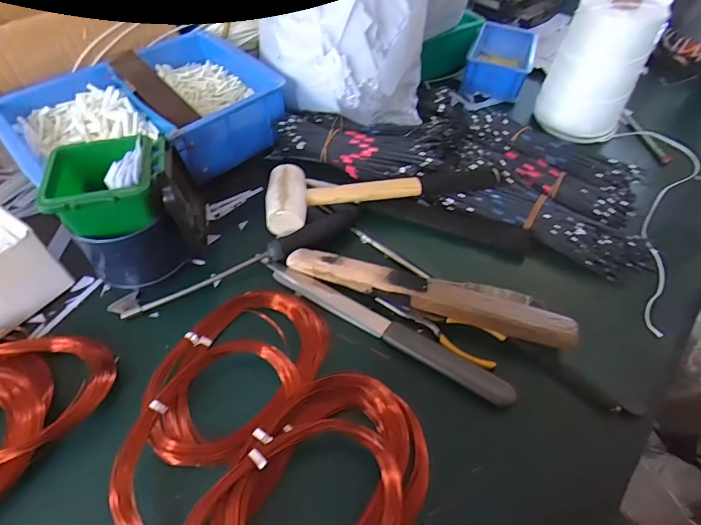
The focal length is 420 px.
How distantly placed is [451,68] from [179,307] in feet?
1.96

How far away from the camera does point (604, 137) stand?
23.16 inches

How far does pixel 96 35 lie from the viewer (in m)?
0.55

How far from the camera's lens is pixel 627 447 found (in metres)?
0.34

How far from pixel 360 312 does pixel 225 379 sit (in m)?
0.14

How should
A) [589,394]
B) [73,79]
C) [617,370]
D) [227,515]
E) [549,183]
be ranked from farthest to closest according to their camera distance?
[73,79]
[549,183]
[617,370]
[589,394]
[227,515]

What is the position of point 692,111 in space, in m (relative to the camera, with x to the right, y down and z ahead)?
(0.601, -0.266, 0.730)

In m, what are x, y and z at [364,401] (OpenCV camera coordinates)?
(0.011, 0.111, 0.333)

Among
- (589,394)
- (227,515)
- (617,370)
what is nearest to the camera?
(227,515)

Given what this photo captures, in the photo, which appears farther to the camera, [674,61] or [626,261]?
[674,61]

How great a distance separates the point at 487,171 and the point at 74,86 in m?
0.53

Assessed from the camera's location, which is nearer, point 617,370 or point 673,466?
point 617,370

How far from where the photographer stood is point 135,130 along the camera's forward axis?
0.50 metres

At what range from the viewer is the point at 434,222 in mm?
491

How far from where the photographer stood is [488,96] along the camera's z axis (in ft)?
2.17

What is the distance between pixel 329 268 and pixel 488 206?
19.5 cm

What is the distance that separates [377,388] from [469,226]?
0.761 ft

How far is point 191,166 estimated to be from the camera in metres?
0.49

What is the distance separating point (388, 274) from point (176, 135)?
277 mm

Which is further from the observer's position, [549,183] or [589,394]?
[549,183]

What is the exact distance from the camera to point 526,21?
0.82 metres

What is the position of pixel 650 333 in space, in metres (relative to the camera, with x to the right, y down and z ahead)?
(0.284, 0.067, 0.394)

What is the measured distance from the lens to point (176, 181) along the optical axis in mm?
428
